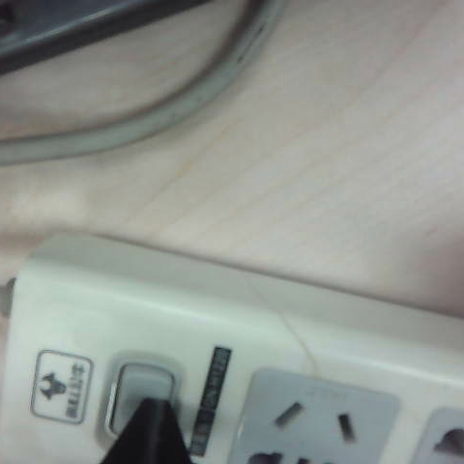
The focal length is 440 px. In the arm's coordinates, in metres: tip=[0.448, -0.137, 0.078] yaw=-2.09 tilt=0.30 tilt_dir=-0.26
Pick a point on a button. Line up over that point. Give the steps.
Button: at (139, 398)
Where the gripper would land: (177, 335)
Gap right in the picture ≈ -0.003 m
Gap up in the picture ≈ 0.003 m
Picture right, in the arm's axes = (cos(yaw), sin(yaw)) = (cos(-2.09), sin(-2.09)) = (-0.496, -0.868)
Picture up, in the arm's axes = (-sin(yaw), cos(yaw)) = (0.868, -0.496)
Move = gap right * picture right + gap up * picture up = -0.003 * (-0.496, -0.868) + 0.003 * (0.868, -0.496) = (0.004, 0.001) m
Goal = tip + move = (0.448, -0.137) + (0.004, 0.001) = (0.452, -0.136) m
Distance to move = sqrt(0.004^2 + 0.001^2) = 0.004 m
Lined up to begin with (within 0.02 m)? 0.004 < 0.02, so yes
